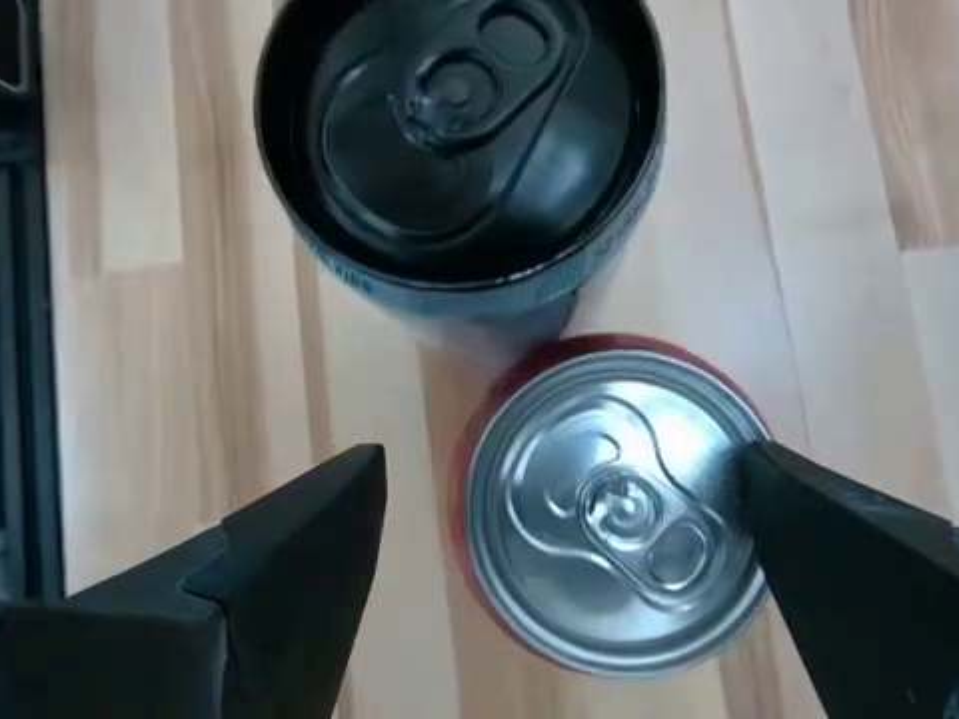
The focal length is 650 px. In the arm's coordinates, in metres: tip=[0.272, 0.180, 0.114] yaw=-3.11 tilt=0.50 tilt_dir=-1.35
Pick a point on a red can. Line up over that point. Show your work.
Red can: at (616, 508)
Going straight down, the gripper lands at: (571, 473)
Error right in the picture ≈ 0.008 m
Error up in the picture ≈ -0.005 m
Picture right, in the arm's axes = (cos(yaw), sin(yaw)) = (cos(-3.11), sin(-3.11)) = (-1.000, -0.032)
Picture up, in the arm's axes = (-sin(yaw), cos(yaw)) = (0.032, -1.000)
Move = error right * picture right + error up * picture up = 0.008 * (-1.000, -0.032) + (-0.005) * (0.032, -1.000) = (-0.008, 0.005) m
Goal = tip + move = (0.272, 0.180) + (-0.008, 0.005) = (0.264, 0.185) m
Length of the move = sqrt((-0.008)^2 + 0.005^2) = 0.009 m
Lined up before moving (within 0.02 m)? 0.009 < 0.02, so yes
